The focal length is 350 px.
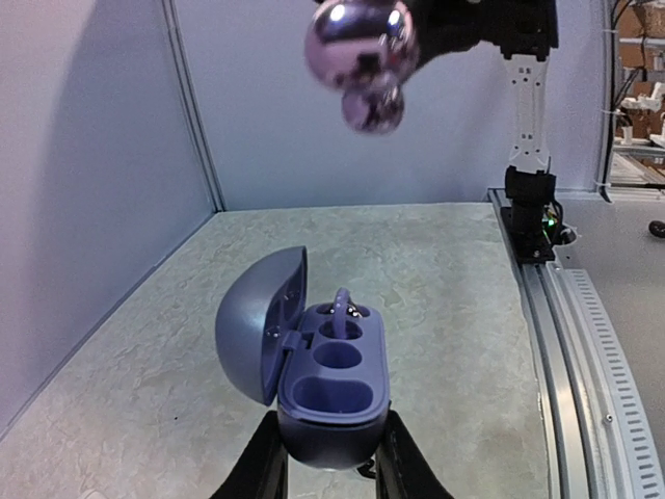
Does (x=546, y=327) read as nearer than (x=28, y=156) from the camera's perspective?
Yes

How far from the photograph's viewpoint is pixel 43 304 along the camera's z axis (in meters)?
0.471

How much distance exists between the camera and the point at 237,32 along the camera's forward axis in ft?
2.403

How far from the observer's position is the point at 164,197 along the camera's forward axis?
791mm

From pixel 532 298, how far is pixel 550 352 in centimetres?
10.5

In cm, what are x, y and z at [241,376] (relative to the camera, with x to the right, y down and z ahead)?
(-1.9, 2.9, 7.2)

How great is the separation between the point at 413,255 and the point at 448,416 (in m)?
0.321

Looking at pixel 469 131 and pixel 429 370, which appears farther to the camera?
pixel 469 131

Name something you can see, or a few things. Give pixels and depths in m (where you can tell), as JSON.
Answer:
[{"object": "silvery bud", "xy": [358, 46]}, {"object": "open case", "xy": [335, 378], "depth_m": 0.081}, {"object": "lid", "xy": [254, 333], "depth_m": 0.073}]

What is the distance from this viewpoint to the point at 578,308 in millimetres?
407

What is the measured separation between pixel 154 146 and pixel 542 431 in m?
0.894

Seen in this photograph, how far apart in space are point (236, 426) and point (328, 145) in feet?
2.157

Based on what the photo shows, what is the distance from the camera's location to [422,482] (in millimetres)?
61

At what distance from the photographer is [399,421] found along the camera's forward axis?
0.286 ft

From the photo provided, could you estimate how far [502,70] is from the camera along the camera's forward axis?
62.8 centimetres

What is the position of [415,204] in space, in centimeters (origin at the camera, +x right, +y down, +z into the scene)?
(19.2, -9.1, 77.5)

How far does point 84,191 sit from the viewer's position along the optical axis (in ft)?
1.861

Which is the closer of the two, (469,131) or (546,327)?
(546,327)
